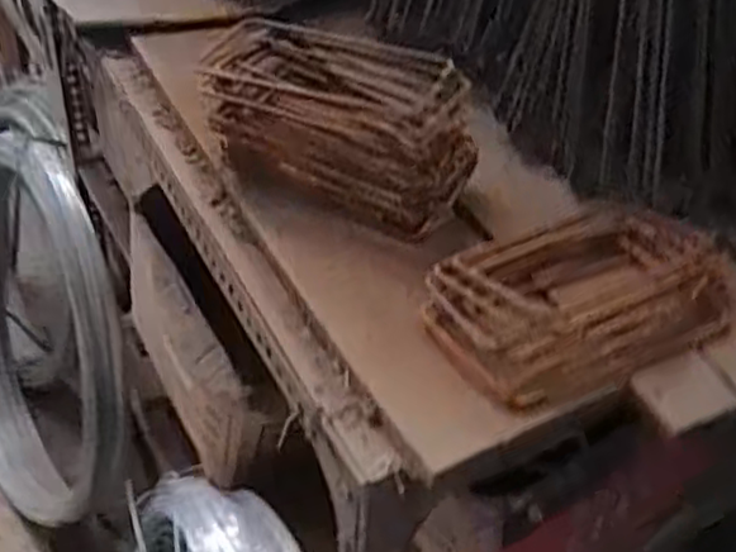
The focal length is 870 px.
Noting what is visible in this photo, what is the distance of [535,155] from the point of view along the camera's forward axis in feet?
2.618

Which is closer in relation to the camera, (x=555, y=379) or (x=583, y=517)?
(x=555, y=379)

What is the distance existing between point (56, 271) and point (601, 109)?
1.315 m

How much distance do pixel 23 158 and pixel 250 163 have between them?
2.950 ft

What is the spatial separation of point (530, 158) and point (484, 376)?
11.86 inches

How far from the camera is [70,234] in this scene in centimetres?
163.0

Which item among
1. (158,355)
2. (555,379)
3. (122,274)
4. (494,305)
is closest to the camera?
(555,379)

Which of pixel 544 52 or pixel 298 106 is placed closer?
pixel 298 106

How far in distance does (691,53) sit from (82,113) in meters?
0.968

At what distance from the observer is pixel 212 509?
30.76 inches

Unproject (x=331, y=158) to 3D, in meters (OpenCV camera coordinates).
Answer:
(-0.030, -0.097, 0.715)

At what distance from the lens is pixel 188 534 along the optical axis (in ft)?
2.484

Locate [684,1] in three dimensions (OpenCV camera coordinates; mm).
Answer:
(251, -217, 681)

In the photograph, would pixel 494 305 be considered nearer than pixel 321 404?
No

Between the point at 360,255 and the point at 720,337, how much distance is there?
27.6 cm

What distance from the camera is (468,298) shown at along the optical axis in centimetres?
63.3

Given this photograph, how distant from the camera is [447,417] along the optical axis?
657 millimetres

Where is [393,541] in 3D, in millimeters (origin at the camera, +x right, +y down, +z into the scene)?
(17, 179, 585)

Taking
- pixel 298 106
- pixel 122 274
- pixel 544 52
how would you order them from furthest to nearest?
1. pixel 122 274
2. pixel 544 52
3. pixel 298 106

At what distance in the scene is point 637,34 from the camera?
701 millimetres

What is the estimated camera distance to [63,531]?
5.189 ft

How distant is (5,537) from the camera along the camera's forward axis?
161.4 centimetres

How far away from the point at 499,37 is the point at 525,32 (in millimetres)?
30
